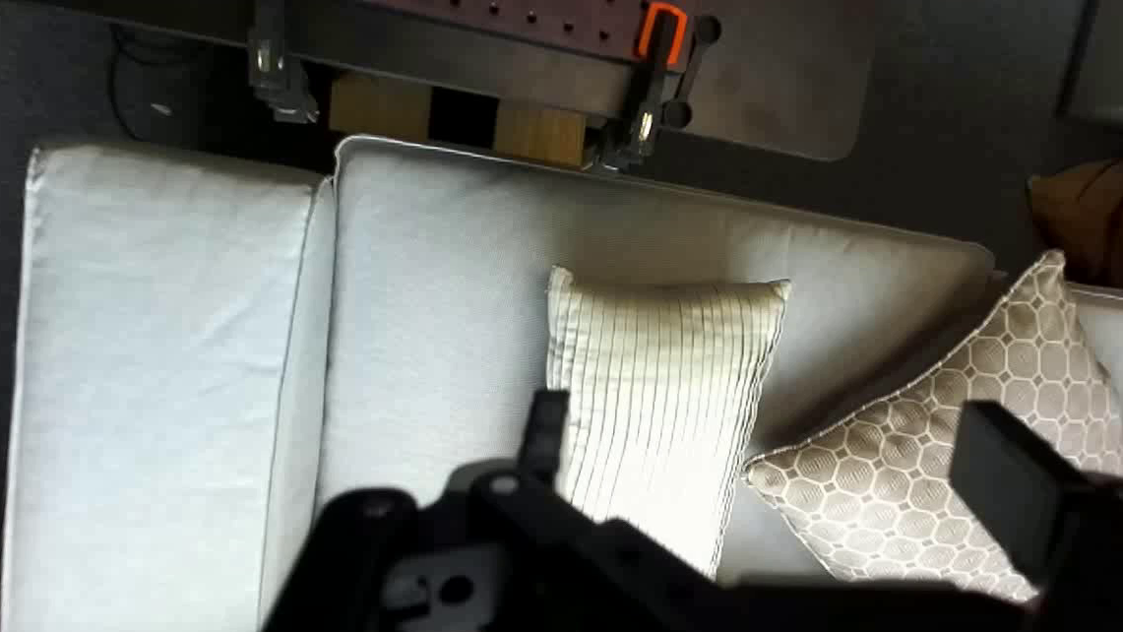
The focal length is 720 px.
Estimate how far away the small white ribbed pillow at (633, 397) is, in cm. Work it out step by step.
Physical size ≈ 24.1 cm
Opposite edges: (547, 374), (750, 429)
Apparent size = √((750 − 547)² + (429 − 374)²) = 210 px
Depth = focal length × physical size ÷ apparent size = 720 × 24.1 ÷ 210 = 82.6 cm
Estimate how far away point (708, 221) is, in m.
0.901
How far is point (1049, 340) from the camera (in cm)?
90.4
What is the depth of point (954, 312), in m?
1.019
